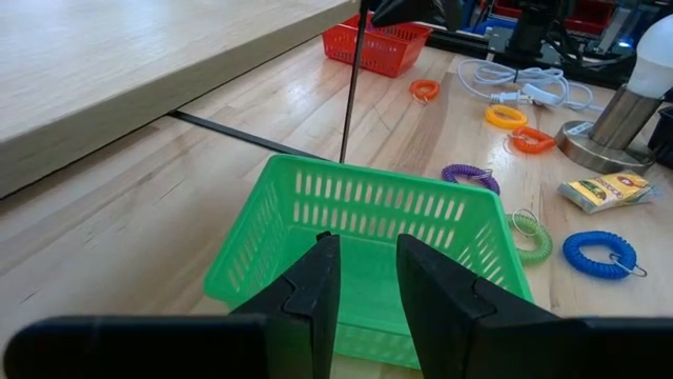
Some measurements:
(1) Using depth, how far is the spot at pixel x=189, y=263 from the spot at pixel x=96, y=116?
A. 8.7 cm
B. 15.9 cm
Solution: B
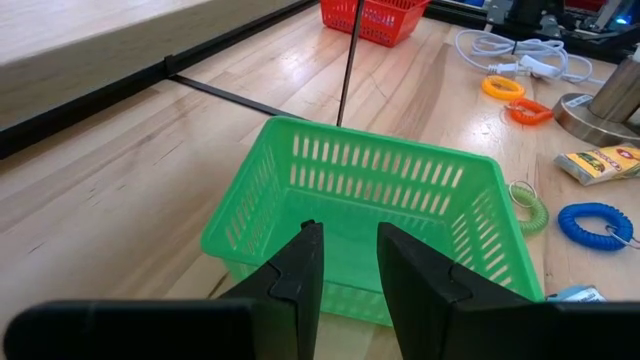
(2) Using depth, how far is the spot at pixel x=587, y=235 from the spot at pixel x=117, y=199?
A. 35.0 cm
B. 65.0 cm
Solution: A
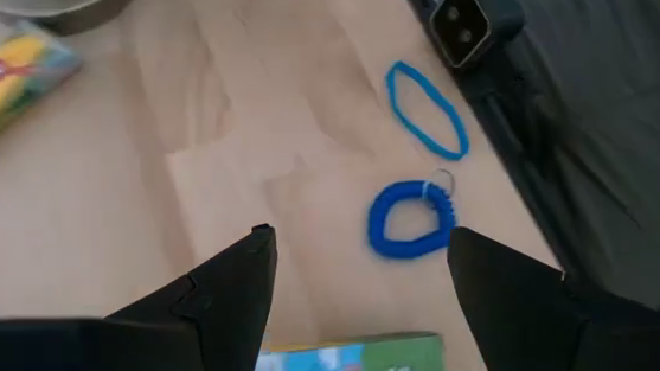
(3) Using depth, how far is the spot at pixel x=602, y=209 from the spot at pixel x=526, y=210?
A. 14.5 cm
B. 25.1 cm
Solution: B
